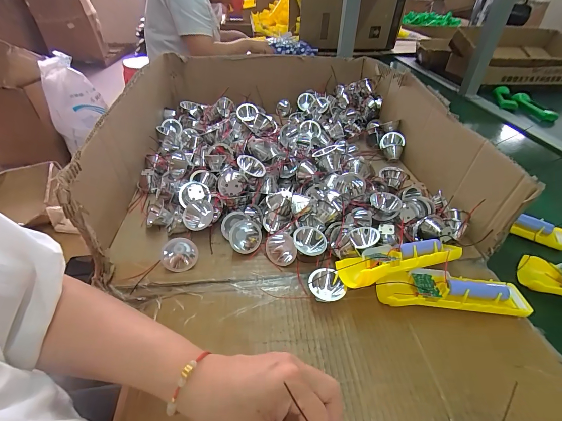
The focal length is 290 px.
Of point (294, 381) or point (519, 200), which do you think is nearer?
point (294, 381)

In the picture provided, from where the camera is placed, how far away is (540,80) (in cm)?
76.0

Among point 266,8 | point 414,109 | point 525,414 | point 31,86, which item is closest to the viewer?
point 525,414

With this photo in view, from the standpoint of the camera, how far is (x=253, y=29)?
1255mm

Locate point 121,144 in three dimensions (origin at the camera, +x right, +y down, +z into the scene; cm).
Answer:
(-23.2, -9.6, 42.1)

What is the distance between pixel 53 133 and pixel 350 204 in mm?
1382

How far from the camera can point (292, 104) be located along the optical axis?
711 mm

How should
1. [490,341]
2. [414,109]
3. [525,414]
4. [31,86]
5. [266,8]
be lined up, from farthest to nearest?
[266,8], [31,86], [414,109], [490,341], [525,414]

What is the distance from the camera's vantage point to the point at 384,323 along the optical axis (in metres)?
0.325

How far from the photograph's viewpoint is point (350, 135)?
0.580m

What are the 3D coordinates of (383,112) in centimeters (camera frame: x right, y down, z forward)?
(21.8, -21.0, 62.0)

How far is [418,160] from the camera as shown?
20.10 inches

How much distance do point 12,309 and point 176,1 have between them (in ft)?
2.446

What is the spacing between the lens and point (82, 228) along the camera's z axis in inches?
11.85

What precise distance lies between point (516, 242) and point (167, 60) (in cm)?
69.7

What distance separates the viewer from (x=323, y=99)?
2.124 feet

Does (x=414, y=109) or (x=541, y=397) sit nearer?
(x=541, y=397)

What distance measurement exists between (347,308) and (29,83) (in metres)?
1.365

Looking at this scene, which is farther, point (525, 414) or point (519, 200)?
point (519, 200)

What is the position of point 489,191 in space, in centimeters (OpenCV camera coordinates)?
(25.8, -2.4, 35.8)

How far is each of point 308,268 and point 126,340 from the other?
21.9 cm

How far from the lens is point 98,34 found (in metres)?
1.767

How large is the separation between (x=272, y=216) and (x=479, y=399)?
0.284m
